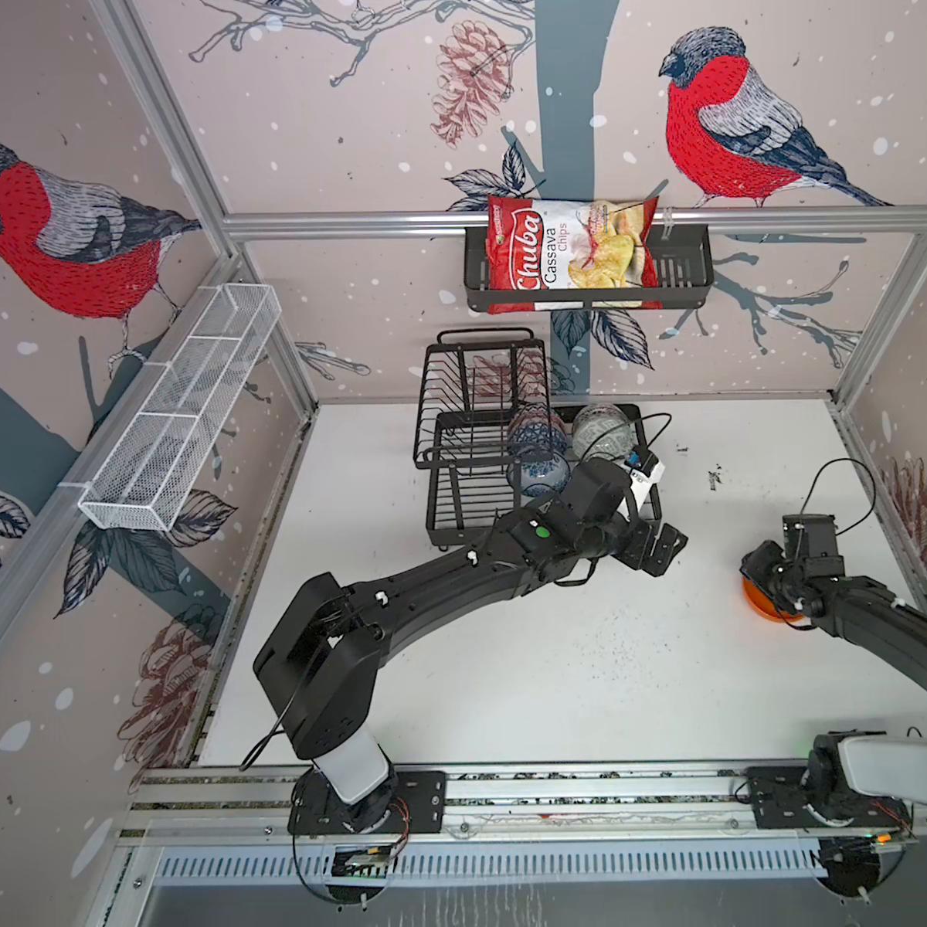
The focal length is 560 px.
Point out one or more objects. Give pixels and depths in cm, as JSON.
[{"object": "red cassava chips bag", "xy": [534, 243], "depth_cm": 90.5}, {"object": "white wire mesh shelf", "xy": [153, 464], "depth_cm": 73.0}]
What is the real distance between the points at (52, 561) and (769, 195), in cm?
112.5
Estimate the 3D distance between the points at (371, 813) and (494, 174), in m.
0.94
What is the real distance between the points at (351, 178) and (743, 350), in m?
0.84
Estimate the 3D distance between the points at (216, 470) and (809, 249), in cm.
113.5
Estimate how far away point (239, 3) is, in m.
0.75
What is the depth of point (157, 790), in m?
0.78
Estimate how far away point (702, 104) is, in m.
0.86
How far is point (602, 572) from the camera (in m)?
0.71
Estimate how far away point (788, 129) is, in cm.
89.0
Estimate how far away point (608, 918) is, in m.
0.66
